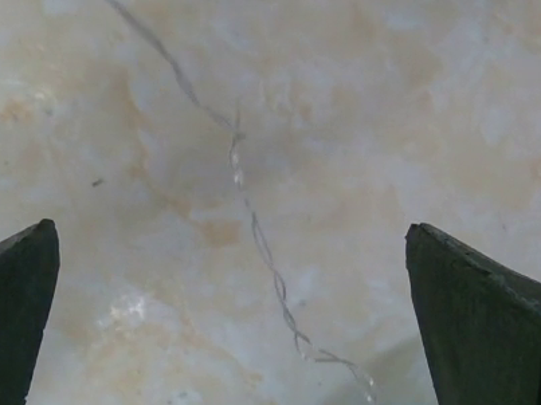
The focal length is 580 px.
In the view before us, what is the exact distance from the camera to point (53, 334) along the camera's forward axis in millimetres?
273

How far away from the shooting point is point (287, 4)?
0.291m

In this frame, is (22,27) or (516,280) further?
(22,27)

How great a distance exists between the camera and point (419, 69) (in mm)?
316

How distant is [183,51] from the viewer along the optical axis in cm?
27.8

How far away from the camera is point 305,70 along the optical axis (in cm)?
29.7

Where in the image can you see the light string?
[234, 145]

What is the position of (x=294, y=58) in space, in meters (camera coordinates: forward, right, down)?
(0.295, 0.012, -0.074)

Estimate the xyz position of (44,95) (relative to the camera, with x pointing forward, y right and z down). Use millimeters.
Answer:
(261, -104, -49)

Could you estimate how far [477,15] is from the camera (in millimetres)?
324

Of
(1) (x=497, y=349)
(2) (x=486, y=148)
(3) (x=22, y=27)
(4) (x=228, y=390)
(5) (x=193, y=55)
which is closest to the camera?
(1) (x=497, y=349)

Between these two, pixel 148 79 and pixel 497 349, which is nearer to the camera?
pixel 497 349

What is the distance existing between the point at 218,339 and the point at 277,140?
10.5 cm

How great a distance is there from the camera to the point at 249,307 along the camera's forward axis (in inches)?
11.83

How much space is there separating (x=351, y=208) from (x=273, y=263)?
0.051 m

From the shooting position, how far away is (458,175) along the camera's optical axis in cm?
33.0

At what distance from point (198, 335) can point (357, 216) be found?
0.340 feet
